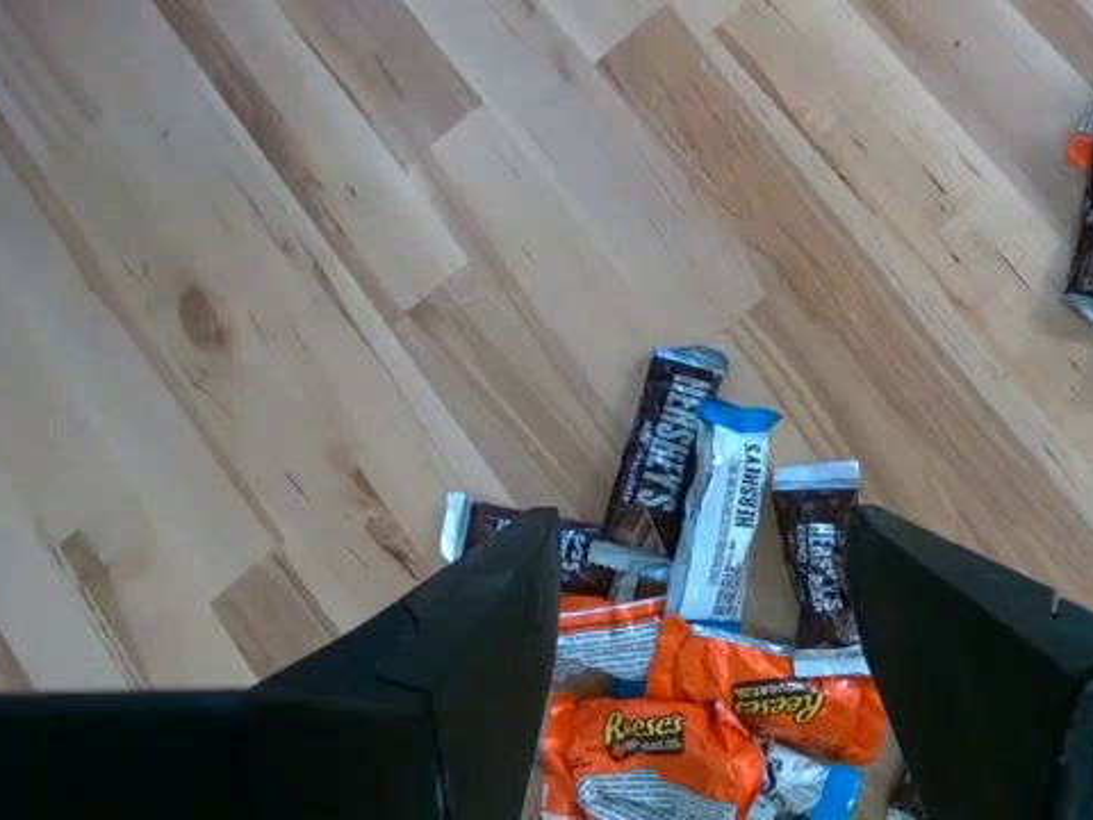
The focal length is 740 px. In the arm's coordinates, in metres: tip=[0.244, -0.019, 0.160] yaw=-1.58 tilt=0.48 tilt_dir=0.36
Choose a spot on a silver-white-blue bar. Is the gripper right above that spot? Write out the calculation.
Silver-white-blue bar: at (720, 513)
Spot straight below the gripper: (756, 503)
Gap right in the image ≈ -0.012 m
Gap up in the image ≈ -0.004 m
Image right, in the arm's axes = (cos(yaw), sin(yaw)) = (cos(-1.58), sin(-1.58)) = (-0.009, -1.000)
Image up, in the arm's axes = (-sin(yaw), cos(yaw)) = (1.000, -0.009)
Move = gap right · image right + gap up · image up = -0.012 · (-0.009, -1.000) + (-0.004) · (1.000, -0.009) = (-0.004, 0.012) m
New position = tip + move = (0.244, -0.019) + (-0.004, 0.012) = (0.240, -0.007) m
Distance to move = √((-0.004)² + 0.012²) = 0.013 m
Lined up (within 0.02 m)? 0.013 < 0.02, so yes
